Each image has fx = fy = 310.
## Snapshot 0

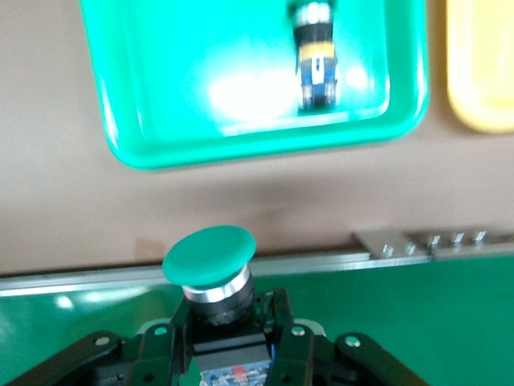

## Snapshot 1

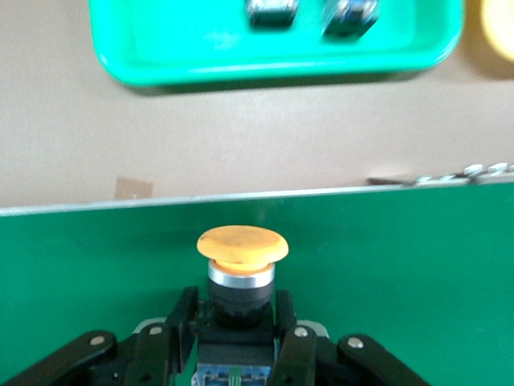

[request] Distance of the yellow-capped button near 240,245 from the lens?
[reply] 0.133 meters
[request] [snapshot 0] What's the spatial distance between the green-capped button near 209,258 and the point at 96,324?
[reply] 0.158 meters
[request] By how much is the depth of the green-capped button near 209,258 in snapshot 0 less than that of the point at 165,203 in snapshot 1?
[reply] 0.048 meters
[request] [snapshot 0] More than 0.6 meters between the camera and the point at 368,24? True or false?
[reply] False
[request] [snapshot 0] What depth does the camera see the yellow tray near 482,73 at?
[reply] 0.240 meters
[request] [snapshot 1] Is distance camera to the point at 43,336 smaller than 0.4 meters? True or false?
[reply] True
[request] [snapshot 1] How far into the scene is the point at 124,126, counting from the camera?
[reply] 0.240 meters
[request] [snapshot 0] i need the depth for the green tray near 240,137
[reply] 0.258 meters
